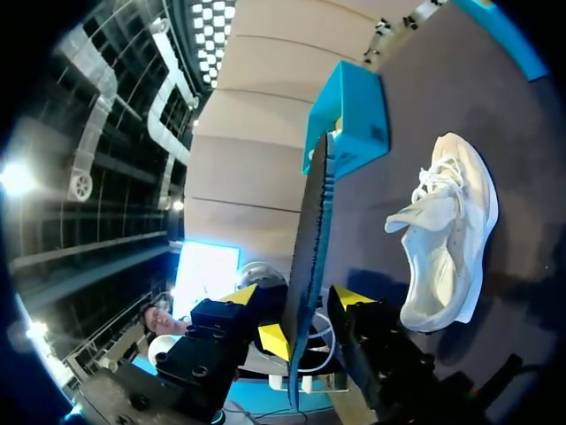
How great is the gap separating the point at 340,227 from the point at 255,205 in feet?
4.625

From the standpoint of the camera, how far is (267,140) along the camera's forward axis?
1.754m

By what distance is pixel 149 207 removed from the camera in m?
4.766

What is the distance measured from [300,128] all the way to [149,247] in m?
6.147

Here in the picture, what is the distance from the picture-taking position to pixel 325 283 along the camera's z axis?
2.313 ft

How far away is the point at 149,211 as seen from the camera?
189.26 inches

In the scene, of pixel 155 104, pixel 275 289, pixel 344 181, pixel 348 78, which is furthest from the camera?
pixel 155 104

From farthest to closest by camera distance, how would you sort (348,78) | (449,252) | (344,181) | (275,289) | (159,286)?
(159,286) → (344,181) → (348,78) → (275,289) → (449,252)

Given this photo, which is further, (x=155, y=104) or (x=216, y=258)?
(x=155, y=104)

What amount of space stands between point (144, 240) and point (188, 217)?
476.9 cm

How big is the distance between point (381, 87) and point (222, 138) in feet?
5.463

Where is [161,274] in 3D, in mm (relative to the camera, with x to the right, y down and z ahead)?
(-4931, 2096, 5332)

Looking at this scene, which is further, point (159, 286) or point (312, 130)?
point (159, 286)

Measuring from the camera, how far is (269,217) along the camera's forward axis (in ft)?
6.488

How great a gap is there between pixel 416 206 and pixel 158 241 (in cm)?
716.5

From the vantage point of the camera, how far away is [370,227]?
1.555 ft

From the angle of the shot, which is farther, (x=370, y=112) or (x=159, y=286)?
(x=159, y=286)

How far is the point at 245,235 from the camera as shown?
1.983 meters

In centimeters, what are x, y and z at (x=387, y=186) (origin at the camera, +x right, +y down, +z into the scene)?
(22.8, -7.8, 41.5)

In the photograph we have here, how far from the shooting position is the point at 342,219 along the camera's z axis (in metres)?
0.645

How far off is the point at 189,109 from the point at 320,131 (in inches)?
267.20

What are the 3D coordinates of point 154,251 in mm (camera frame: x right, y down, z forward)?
(-4864, 1140, 5010)

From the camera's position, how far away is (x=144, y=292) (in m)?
4.613
